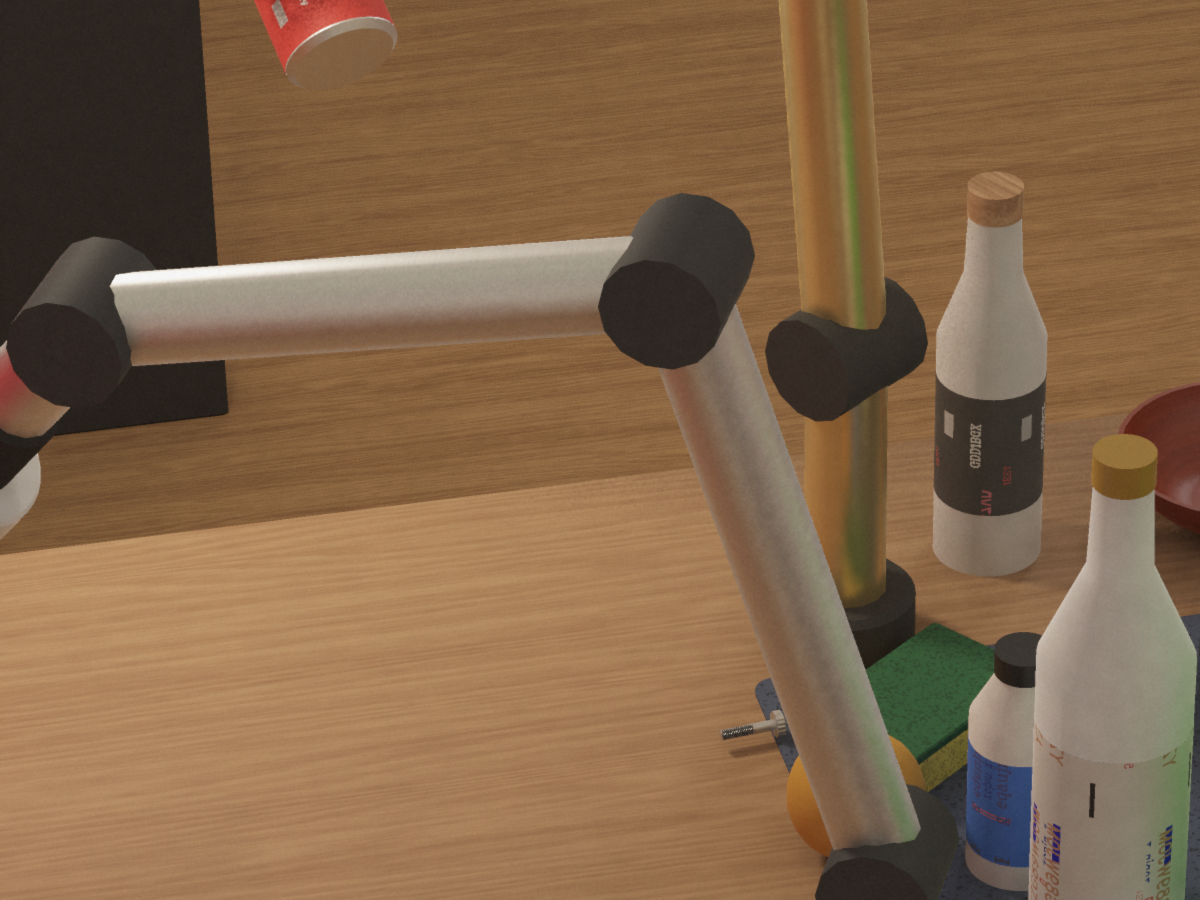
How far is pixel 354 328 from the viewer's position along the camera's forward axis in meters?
2.27

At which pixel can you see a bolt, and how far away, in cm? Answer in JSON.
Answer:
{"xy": [757, 727], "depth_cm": 267.4}

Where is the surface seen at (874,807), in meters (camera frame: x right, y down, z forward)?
(0.127, 0.166, 2.359)

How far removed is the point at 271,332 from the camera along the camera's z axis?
2281 millimetres

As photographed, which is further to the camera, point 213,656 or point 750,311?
point 750,311

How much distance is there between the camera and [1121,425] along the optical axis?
2860mm

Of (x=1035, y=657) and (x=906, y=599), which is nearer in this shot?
(x=1035, y=657)

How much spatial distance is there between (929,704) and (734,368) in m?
0.45

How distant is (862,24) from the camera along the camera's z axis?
2.55 meters

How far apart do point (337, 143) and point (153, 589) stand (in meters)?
1.77

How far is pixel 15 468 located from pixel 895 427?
1829mm

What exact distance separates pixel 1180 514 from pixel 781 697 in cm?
51.7

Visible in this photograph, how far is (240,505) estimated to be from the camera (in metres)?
4.06

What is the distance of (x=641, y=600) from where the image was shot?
2794mm

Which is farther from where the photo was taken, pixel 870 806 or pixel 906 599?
pixel 906 599

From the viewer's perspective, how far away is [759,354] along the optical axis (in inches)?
166.71

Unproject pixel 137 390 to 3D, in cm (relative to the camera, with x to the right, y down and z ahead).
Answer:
(-37.6, -4.8, 413.9)

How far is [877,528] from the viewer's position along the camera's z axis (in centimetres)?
270.0
